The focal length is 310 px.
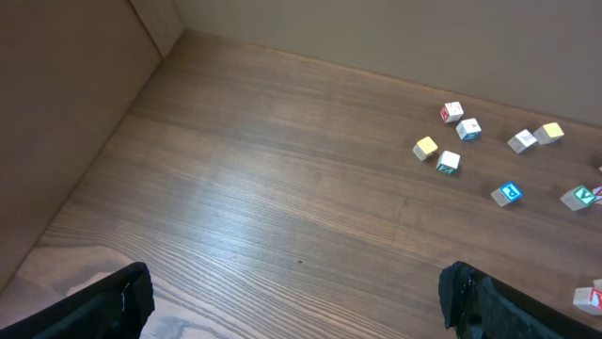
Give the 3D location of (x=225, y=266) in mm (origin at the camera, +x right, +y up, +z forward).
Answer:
(-135, -168, 537)

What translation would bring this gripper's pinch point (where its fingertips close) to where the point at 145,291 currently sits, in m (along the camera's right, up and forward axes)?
(-0.047, -0.003, -0.003)

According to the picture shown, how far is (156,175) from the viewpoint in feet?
2.034

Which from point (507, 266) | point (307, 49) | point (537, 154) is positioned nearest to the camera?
point (507, 266)

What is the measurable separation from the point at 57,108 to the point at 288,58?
478 mm

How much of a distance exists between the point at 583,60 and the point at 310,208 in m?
0.537

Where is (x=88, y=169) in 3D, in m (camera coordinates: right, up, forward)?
(-0.445, 0.001, 0.632)

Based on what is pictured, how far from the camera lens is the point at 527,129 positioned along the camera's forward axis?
2.071ft

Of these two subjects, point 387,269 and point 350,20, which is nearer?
point 387,269

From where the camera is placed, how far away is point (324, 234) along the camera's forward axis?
553 mm

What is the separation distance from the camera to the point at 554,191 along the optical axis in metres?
0.574

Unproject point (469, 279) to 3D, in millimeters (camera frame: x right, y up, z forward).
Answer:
(47, -30, 85)

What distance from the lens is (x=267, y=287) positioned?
51.9 centimetres

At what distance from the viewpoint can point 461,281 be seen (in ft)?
0.293

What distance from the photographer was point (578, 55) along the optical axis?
51.4 centimetres

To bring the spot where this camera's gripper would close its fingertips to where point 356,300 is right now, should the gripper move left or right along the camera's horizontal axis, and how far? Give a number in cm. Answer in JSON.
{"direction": "right", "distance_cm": 9.0}

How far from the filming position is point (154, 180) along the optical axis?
61.5 centimetres

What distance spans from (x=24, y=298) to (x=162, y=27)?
0.615 metres

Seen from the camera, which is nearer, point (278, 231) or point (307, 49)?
point (278, 231)

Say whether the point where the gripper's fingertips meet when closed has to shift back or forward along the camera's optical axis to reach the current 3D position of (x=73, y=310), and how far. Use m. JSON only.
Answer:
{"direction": "back", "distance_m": 0.030}

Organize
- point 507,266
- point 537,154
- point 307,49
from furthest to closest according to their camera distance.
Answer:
point 307,49, point 537,154, point 507,266

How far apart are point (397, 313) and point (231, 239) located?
12.16 inches

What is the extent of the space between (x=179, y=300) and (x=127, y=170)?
29.0cm

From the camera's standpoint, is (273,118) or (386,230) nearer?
(386,230)

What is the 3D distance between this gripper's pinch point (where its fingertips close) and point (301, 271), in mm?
454

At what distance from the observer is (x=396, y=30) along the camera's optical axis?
592 millimetres

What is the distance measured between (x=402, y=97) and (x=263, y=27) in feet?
1.166
